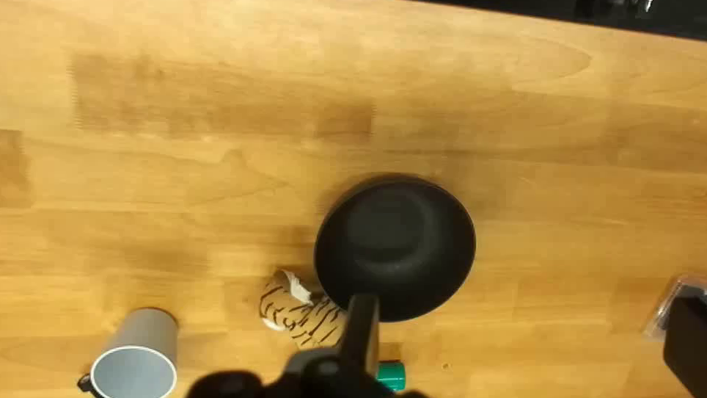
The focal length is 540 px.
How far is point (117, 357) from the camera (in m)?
0.574
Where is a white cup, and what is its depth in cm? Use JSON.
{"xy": [138, 363], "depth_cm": 60.1}
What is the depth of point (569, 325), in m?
0.750
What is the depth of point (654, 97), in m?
0.610
